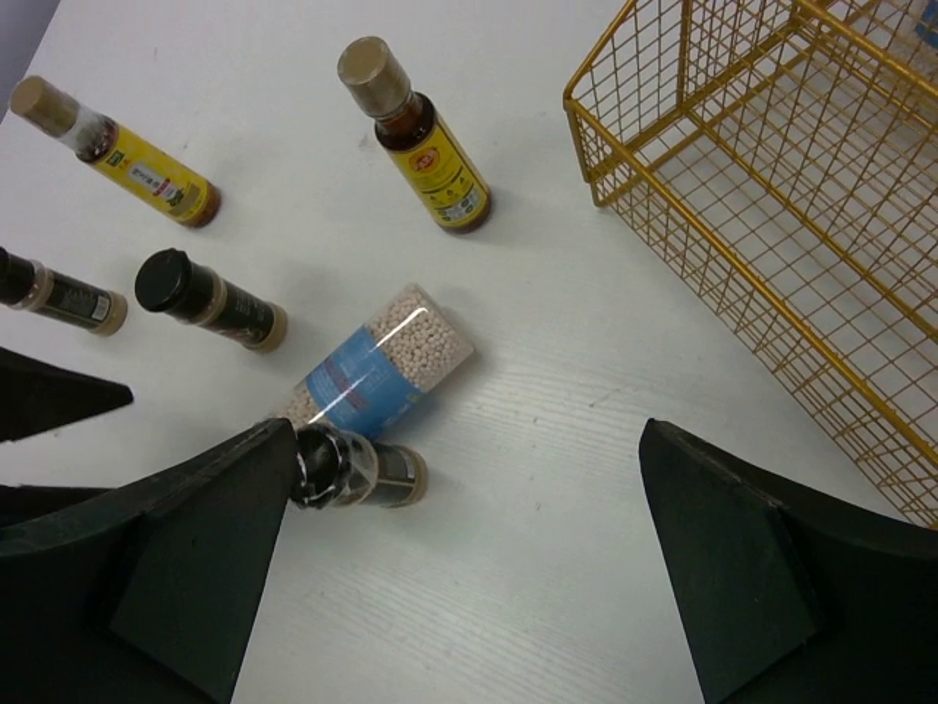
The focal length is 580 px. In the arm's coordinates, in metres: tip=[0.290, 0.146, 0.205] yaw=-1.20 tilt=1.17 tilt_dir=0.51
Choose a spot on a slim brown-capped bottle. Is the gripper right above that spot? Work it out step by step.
Slim brown-capped bottle: at (412, 131)
Going straight down, the gripper lands at: (580, 481)
Gap right in the picture ~ -0.063 m
Gap up in the picture ~ 0.178 m
Picture right, in the arm's axes = (cos(yaw), sin(yaw)) = (cos(-1.20), sin(-1.20)) = (0.362, -0.932)
Picture up, in the arm's axes = (-sin(yaw), cos(yaw)) = (0.932, 0.362)
Move = gap right * picture right + gap up * picture up = -0.063 * (0.362, -0.932) + 0.178 * (0.932, 0.362) = (0.143, 0.123) m
Target = tip + move = (0.290, 0.146) + (0.143, 0.123) = (0.433, 0.269) m
Length of the move = sqrt(0.143**2 + 0.123**2) = 0.189 m
Lined up (within 0.02 m)? 0.189 >= 0.02, so no
